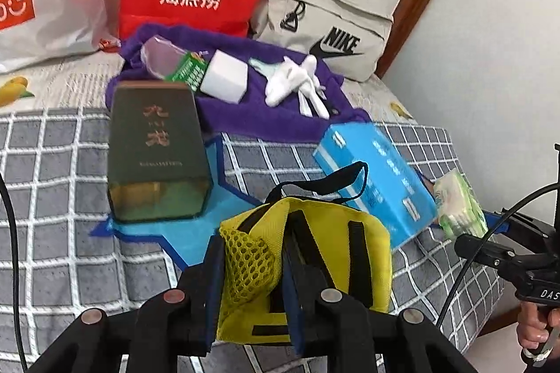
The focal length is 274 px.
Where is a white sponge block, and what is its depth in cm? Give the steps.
Pixel: (226, 80)
Edges: (206, 69), (247, 86)
Size in the image = √((247 − 206)² + (86 − 69)²) = 44 px
Real size ≈ 5.3 cm
Distance from the camera = focal length × real size ÷ size in the image = 274 × 5.3 ÷ 44 = 33.0 cm
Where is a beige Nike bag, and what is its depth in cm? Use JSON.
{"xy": [322, 31], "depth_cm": 45.2}
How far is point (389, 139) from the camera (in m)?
0.426
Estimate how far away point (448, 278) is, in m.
0.264
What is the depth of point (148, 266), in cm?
19.6
